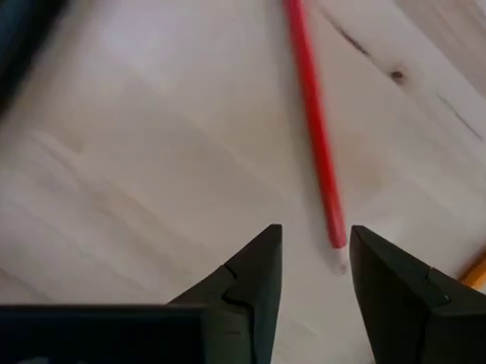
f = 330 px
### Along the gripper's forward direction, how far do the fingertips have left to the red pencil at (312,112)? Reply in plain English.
The approach depth from the fingertips to the red pencil at (312,112) is about 1.6in.

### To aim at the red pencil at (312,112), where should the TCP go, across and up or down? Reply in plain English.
Aligning the claw with the red pencil at (312,112) in the gripper frame takes 0.1in to the left and 1.5in up.

